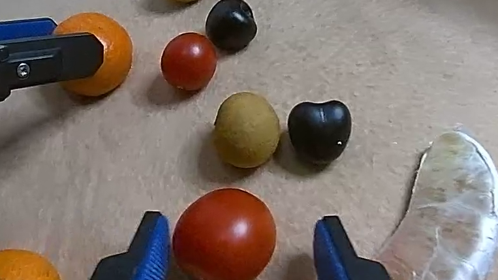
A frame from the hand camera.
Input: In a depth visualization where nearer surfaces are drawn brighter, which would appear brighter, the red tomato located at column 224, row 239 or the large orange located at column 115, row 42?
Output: The red tomato.
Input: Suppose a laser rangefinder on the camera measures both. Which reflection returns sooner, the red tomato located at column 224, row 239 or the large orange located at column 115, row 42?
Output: The red tomato.
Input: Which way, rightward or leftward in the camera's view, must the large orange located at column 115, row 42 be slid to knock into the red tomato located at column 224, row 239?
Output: Rightward.
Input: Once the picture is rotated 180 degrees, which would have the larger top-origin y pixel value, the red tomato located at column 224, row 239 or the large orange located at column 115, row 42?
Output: The large orange.
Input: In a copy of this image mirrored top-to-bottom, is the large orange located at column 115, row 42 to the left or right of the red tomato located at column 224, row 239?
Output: Left.
